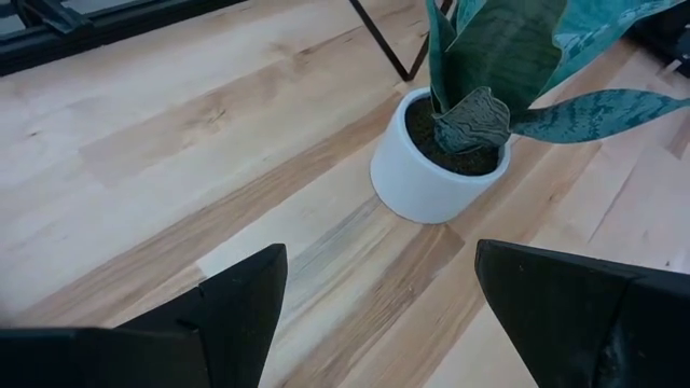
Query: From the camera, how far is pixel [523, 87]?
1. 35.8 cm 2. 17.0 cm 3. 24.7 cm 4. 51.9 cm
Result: 2
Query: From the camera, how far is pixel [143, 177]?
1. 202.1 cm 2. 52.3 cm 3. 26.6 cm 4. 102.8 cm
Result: 3
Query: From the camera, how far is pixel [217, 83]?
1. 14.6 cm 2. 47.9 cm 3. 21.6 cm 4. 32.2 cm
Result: 4
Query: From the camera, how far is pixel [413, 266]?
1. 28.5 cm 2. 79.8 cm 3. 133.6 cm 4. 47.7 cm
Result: 1
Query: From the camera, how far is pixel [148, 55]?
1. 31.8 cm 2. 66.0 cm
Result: 1
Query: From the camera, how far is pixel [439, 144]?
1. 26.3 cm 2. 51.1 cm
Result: 1
